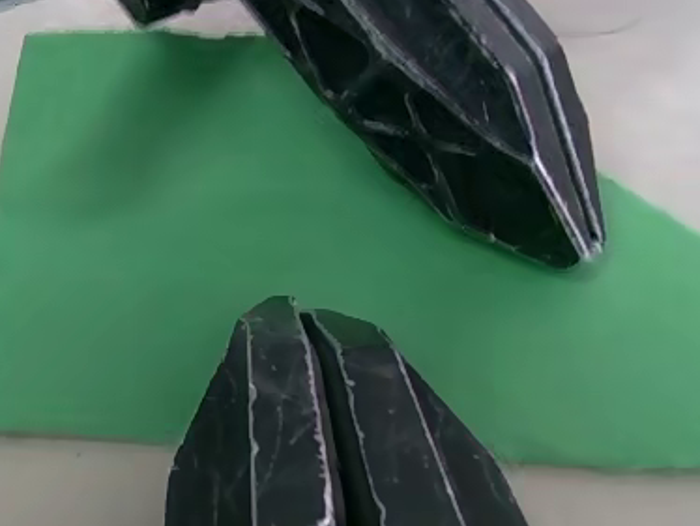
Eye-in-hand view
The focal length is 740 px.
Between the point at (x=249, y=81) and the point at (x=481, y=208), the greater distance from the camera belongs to the point at (x=249, y=81).
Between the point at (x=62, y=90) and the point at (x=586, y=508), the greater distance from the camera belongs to the point at (x=62, y=90).
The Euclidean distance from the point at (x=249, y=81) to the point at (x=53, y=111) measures 4 centimeters.
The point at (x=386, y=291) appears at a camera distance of 11 centimeters.
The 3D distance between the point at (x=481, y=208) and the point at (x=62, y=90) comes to 8 centimeters.
